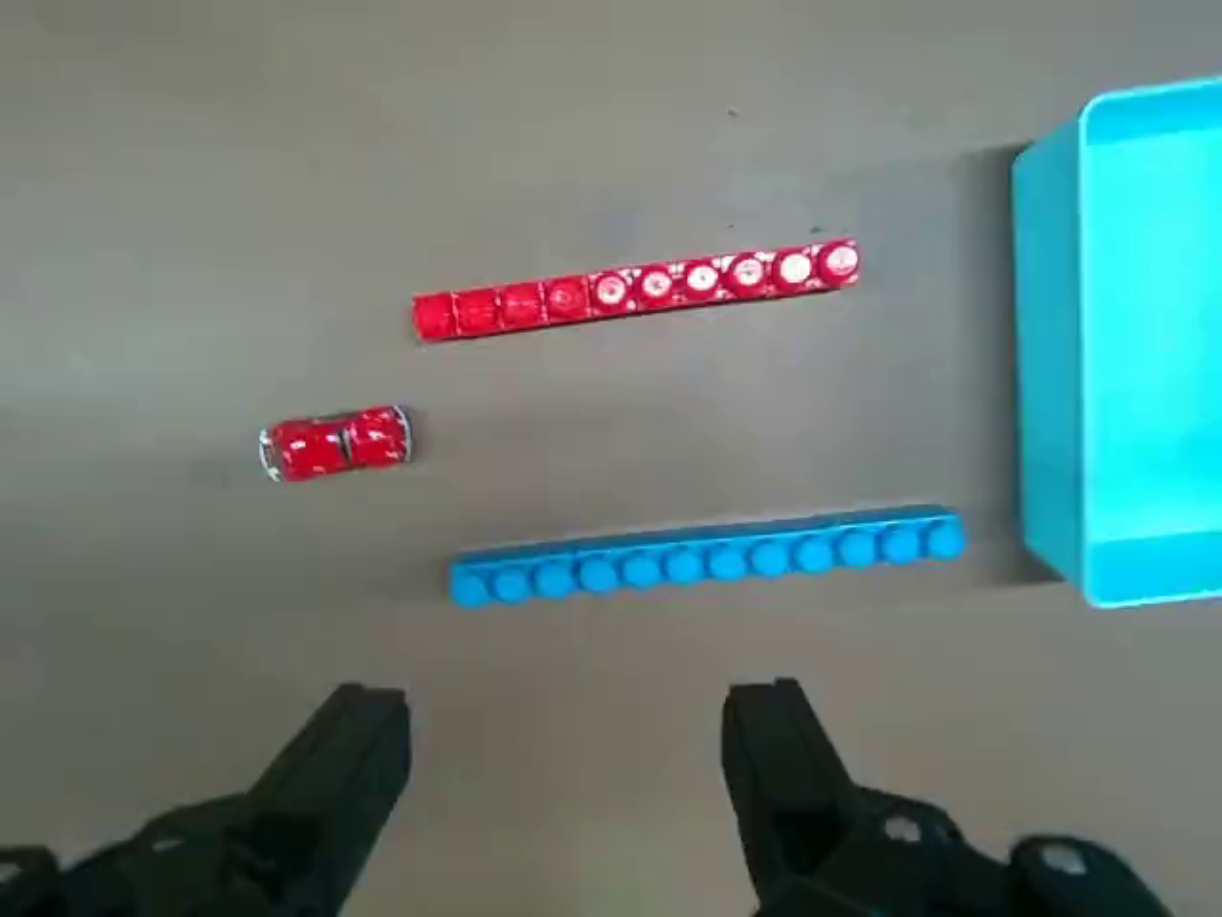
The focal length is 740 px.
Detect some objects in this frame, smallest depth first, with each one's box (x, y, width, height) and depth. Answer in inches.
1. red toy brick strip: [412, 239, 447, 103], 19.5 in
2. blue toy brick strip: [451, 506, 515, 102], 20.9 in
3. light blue plastic bin: [1014, 80, 208, 528], 20.9 in
4. red toy car: [260, 405, 152, 76], 21.5 in

